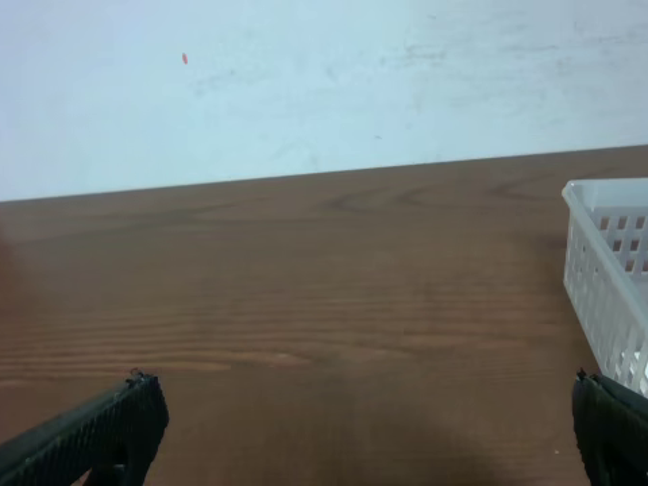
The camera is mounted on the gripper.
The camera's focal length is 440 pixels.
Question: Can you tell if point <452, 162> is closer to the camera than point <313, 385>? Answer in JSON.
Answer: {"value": false}

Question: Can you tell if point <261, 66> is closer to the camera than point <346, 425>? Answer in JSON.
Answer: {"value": false}

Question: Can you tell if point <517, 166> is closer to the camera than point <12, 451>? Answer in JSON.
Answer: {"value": false}

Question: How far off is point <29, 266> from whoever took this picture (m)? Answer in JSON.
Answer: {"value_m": 0.504}

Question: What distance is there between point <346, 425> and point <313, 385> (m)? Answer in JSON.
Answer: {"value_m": 0.041}

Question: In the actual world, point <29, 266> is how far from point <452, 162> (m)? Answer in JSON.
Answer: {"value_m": 0.525}

